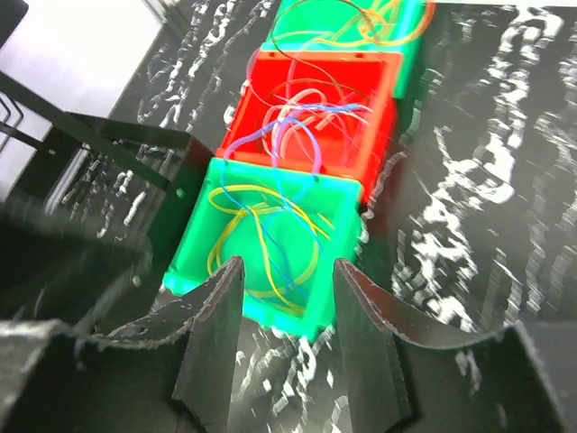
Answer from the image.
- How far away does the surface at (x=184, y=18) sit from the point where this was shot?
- 554 mm
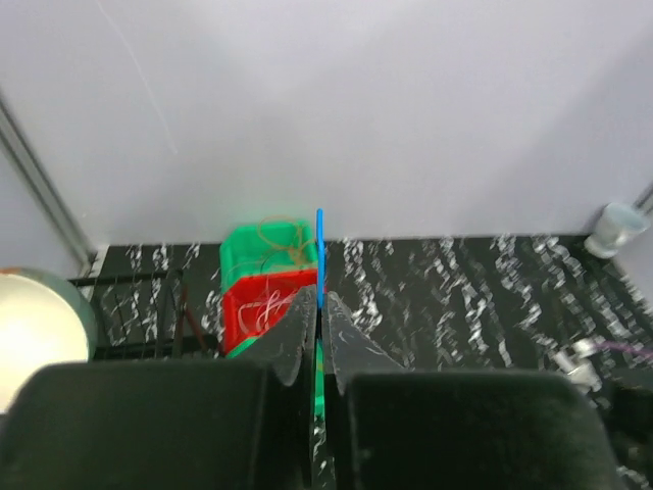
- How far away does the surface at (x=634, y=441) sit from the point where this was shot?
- 460 mm
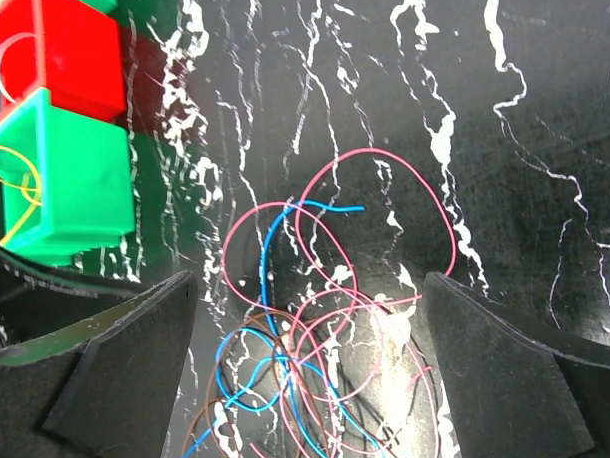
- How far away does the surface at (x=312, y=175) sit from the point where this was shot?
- 264 mm
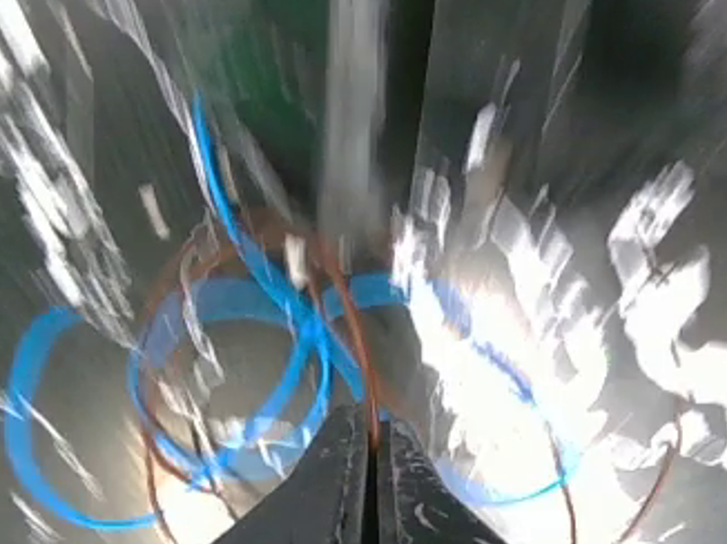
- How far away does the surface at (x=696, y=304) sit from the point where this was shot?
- 273 mm
